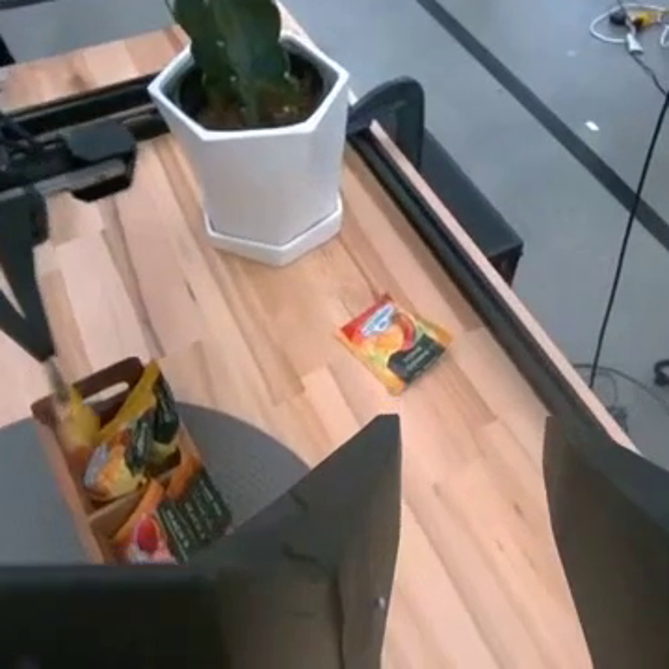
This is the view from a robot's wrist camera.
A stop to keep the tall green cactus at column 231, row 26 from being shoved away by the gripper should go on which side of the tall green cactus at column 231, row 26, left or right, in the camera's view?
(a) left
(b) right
a
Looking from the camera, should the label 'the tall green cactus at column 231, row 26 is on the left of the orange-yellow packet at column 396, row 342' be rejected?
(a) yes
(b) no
b
